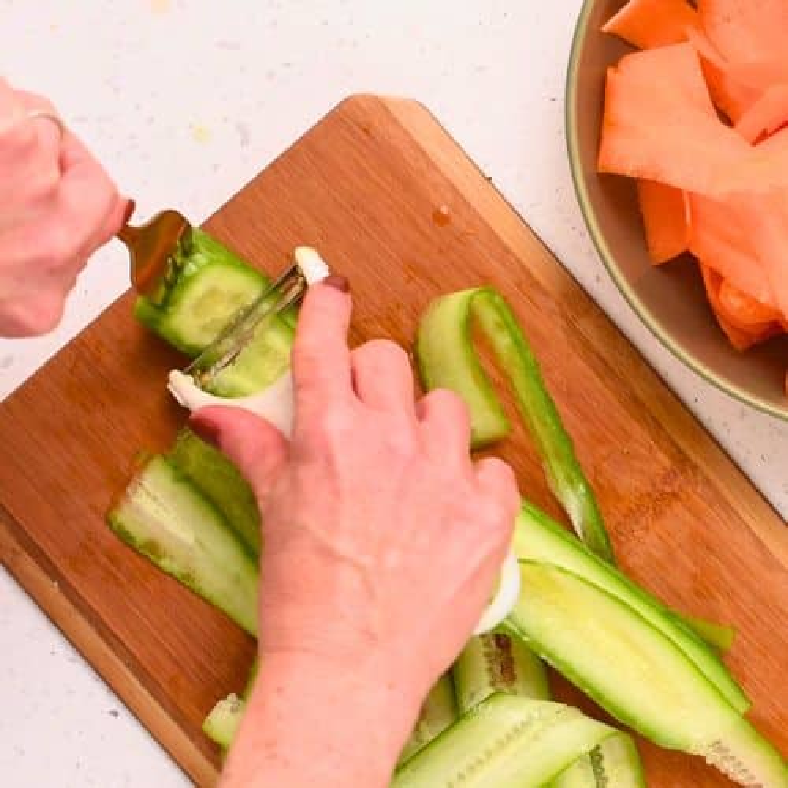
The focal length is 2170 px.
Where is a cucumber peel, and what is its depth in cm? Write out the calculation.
Pixel: (527, 388)
Opposite edges: (438, 300), (612, 561)
Apparent span = sqrt((612 - 438)^2 + (561 - 300)^2) = 314 px
Physical span: about 11.6 cm
Depth = focal length * physical span / apparent span = 2170 * 11.6 / 314 = 80.2 cm
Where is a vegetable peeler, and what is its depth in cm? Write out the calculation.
Pixel: (284, 388)
Opposite edges: (230, 325), (508, 612)
Apparent span = sqrt((508 - 230)^2 + (612 - 325)^2) = 400 px
Physical span: about 14.3 cm
Depth = focal length * physical span / apparent span = 2170 * 14.3 / 400 = 77.6 cm
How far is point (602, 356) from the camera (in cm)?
81.1
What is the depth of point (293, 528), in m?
0.701
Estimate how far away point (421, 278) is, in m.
0.816
